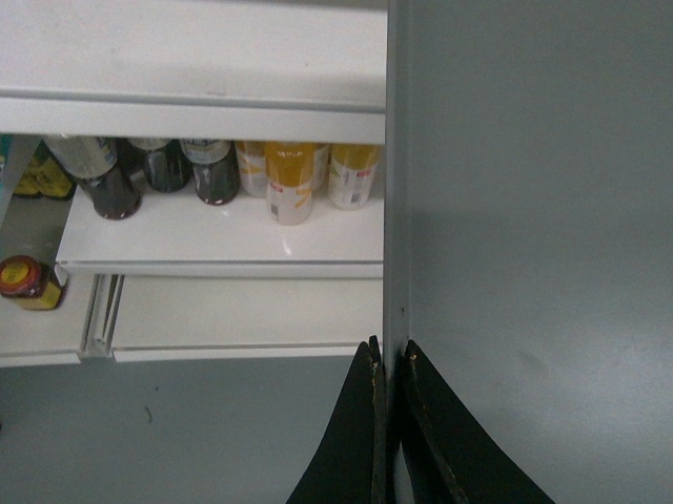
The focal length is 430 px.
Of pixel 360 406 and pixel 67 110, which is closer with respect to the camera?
pixel 360 406

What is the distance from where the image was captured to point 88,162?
1.711 ft

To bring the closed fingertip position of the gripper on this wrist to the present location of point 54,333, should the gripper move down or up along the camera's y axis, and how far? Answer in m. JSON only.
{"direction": "down", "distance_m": 0.107}

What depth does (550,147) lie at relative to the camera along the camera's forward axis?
0.419 feet

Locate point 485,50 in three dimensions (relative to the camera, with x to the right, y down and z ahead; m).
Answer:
(0.041, -0.063, 0.127)

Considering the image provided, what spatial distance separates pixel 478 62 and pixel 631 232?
0.066m

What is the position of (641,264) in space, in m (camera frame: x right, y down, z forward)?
(0.082, 0.001, 0.119)

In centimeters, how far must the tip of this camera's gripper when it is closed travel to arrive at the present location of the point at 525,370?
3.7

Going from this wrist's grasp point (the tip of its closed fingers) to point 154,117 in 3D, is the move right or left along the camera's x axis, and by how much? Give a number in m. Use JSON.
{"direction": "left", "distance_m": 0.165}

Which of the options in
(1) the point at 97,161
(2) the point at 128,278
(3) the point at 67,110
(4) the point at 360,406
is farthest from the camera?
(2) the point at 128,278

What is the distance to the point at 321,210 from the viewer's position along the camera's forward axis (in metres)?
0.665

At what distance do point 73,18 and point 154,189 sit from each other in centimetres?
28.5

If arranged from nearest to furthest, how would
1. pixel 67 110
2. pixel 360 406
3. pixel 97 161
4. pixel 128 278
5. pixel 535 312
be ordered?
pixel 360 406 < pixel 535 312 < pixel 67 110 < pixel 97 161 < pixel 128 278

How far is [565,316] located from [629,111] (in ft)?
0.235

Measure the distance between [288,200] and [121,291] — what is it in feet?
1.442

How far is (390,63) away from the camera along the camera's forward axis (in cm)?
11.0

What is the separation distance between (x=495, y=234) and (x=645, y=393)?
57 mm

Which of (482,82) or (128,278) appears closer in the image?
(482,82)

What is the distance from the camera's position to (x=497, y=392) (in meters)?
0.104

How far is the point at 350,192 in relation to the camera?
616 millimetres

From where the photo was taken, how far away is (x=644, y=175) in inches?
5.05

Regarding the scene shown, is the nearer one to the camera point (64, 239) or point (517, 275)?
point (517, 275)

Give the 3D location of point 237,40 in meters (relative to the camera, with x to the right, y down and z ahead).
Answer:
(-0.105, -0.211, 0.404)

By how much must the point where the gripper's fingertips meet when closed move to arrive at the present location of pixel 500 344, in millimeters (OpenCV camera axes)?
(30, -1, 7)

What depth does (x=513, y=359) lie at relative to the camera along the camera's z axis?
0.352 ft

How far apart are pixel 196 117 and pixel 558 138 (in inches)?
11.71

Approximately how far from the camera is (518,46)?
129 millimetres
